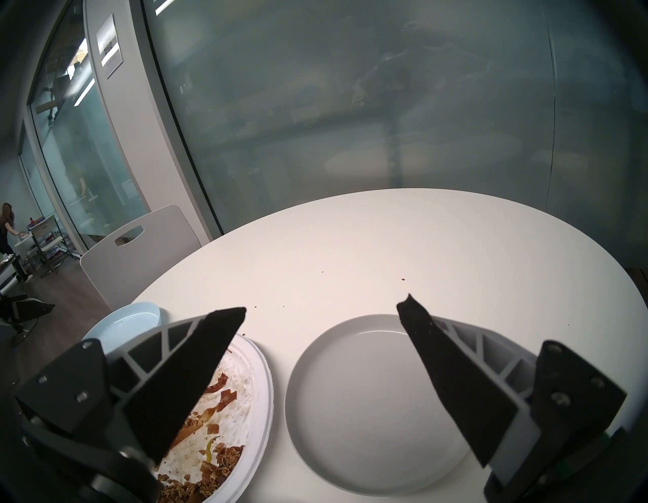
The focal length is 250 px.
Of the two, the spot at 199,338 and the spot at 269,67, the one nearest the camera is the spot at 199,338.
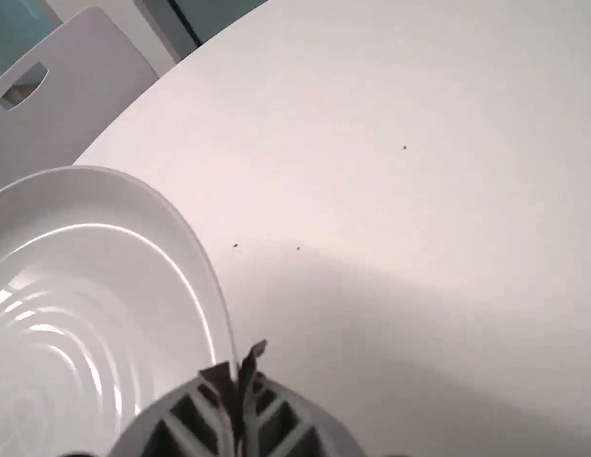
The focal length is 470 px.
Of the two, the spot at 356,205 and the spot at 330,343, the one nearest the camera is the spot at 330,343.
